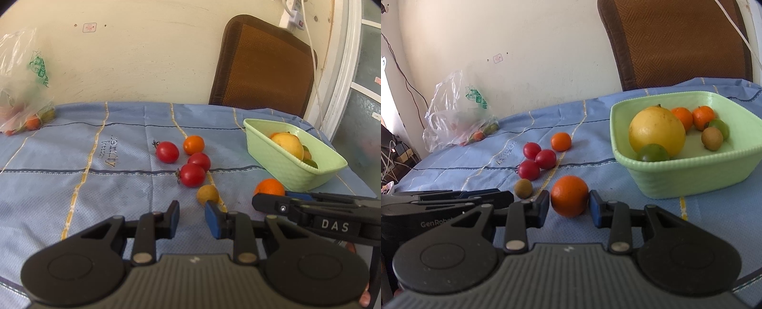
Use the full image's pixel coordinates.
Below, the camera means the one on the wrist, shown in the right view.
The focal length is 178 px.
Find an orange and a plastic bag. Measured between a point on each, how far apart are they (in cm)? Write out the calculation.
Orange: at (569, 195), depth ≈ 13.4 cm
Plastic bag: at (457, 114), depth ≈ 45.4 cm
Gap in the image plane ≈ 36.4 cm
Depth gap = 45.4 - 13.4 = 32.0 cm
Distance = √(gap in the image plane² + depth gap²) = √(36.4² + 32.0²) = 48.5 cm
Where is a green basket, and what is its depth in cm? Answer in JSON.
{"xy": [690, 176], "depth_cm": 11.2}
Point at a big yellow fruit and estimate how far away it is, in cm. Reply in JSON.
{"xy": [657, 131], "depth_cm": 15.2}
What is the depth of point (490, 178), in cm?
27.1
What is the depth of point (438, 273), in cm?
3.4
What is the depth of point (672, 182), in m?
0.122
